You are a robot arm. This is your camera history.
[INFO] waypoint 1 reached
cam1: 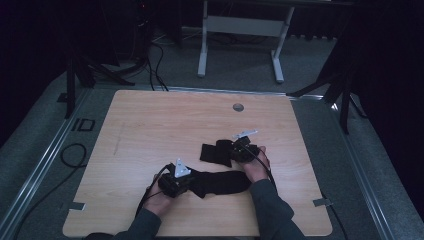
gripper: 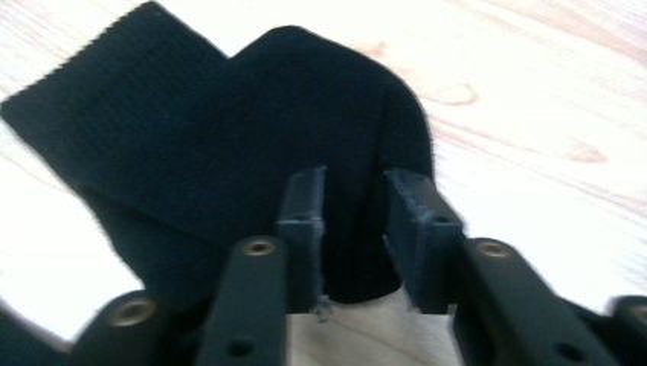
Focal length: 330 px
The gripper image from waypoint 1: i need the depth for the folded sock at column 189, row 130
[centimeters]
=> Close to 10.3 cm.
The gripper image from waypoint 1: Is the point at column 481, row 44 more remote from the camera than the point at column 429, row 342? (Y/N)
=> Y
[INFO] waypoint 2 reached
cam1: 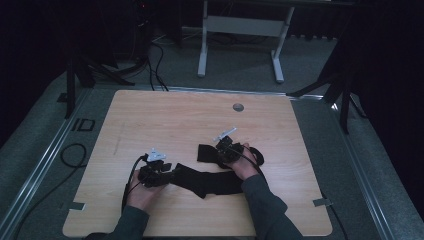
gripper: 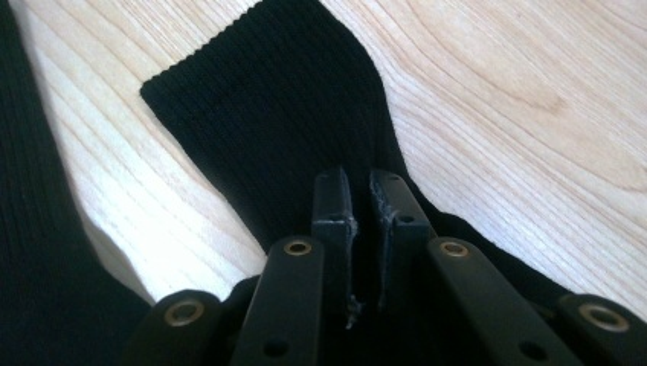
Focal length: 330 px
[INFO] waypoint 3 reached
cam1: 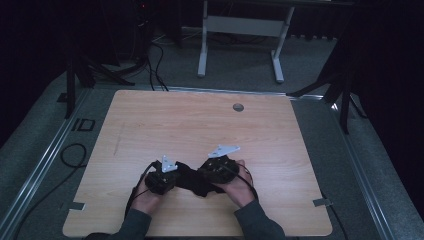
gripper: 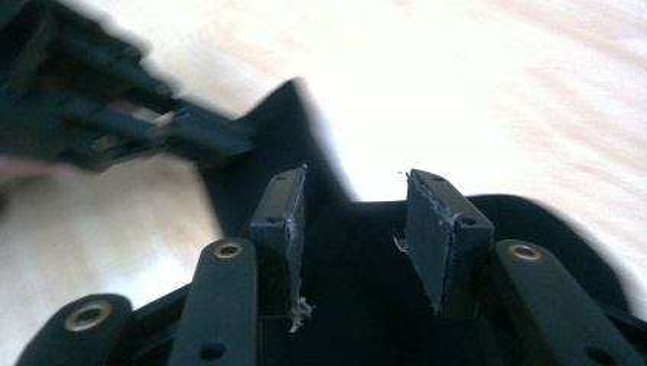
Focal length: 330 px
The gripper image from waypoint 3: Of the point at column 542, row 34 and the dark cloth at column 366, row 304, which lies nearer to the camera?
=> The dark cloth at column 366, row 304 is closer.
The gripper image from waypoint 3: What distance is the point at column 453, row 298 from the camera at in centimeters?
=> The point at column 453, row 298 sits about 7.9 cm away.
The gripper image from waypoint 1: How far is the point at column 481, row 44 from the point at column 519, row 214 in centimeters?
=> About 7.4 cm.
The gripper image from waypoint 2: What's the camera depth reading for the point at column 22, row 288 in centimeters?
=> Around 8.5 cm.
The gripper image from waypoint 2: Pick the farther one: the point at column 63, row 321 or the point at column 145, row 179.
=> the point at column 145, row 179
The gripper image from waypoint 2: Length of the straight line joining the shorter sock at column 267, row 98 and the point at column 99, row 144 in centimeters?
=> 6.4 cm
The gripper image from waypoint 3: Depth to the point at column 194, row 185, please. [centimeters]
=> Approximately 19.4 cm.
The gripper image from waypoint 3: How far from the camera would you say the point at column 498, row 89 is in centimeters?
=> Maybe 20.2 cm.
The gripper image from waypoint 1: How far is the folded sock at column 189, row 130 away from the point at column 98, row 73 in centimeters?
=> That's roughly 4.2 cm.
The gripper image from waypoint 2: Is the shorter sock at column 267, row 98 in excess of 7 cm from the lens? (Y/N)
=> Y
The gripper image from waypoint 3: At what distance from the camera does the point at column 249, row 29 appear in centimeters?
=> That's 25.6 cm.
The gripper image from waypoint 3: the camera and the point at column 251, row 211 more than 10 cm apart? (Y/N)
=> Y
